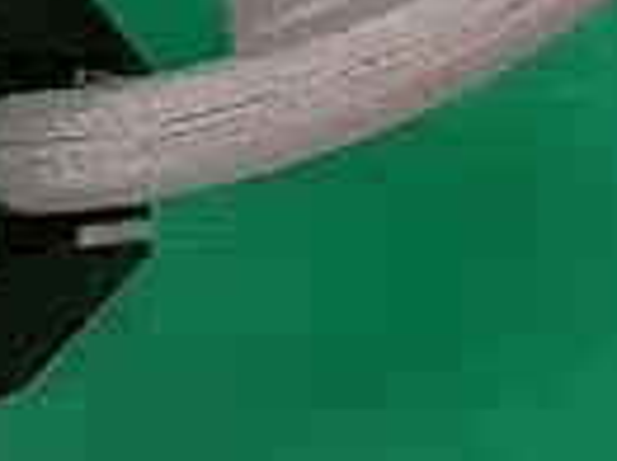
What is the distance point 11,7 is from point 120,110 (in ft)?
0.069

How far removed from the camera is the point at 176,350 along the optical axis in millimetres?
412

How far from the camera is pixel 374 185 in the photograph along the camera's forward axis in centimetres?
41.2

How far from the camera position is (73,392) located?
1.357 ft

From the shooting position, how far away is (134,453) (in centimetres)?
41.6

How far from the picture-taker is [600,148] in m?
0.427

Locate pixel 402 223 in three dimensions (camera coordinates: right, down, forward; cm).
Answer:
(3.9, -0.3, 41.5)

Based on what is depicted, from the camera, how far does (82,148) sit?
0.124 m

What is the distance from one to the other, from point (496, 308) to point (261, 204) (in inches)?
4.17

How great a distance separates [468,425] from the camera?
1.406 ft

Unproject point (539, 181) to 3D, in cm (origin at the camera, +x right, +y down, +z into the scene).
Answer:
(9.7, -2.1, 42.3)

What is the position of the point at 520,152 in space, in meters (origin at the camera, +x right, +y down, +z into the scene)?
(0.088, -0.032, 0.420)

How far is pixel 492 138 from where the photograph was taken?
1.369 feet

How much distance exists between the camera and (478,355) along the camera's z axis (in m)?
0.427

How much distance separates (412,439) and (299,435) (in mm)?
46
